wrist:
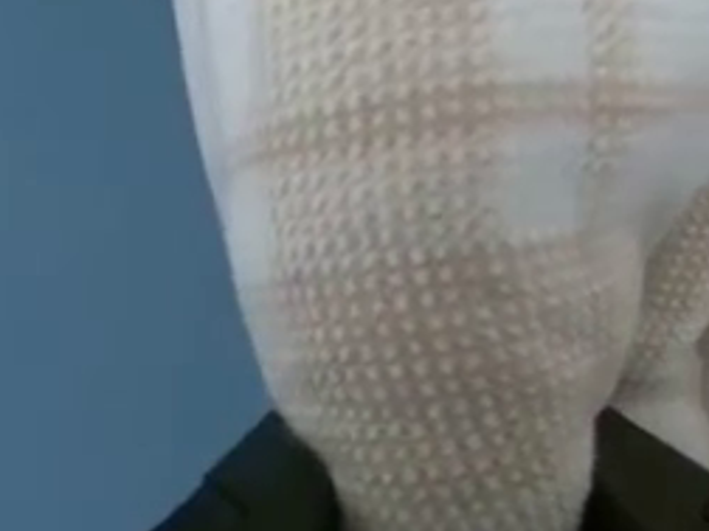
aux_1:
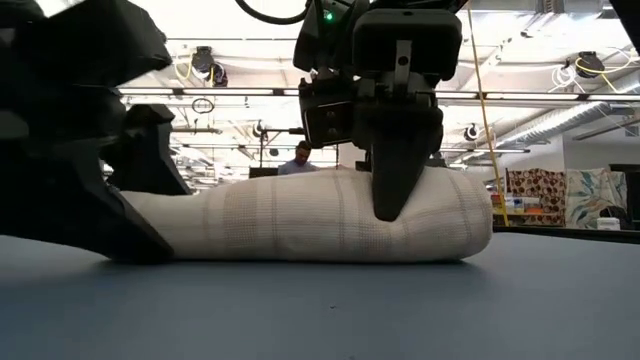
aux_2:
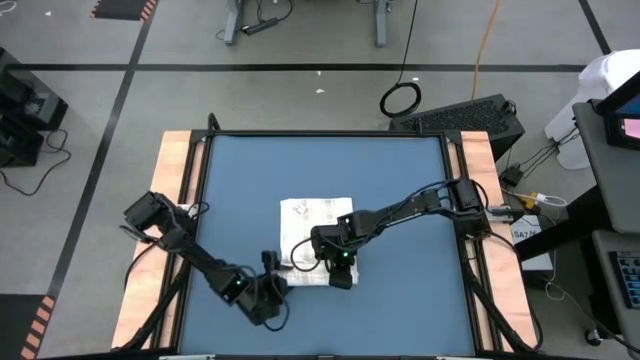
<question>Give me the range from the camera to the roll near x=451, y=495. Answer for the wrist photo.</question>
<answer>8 cm</answer>
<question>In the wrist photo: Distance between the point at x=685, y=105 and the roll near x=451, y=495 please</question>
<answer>4 cm</answer>
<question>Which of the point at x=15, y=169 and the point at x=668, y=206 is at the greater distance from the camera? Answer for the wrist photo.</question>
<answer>the point at x=15, y=169</answer>
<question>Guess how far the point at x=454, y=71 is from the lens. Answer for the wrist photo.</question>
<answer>8 cm</answer>
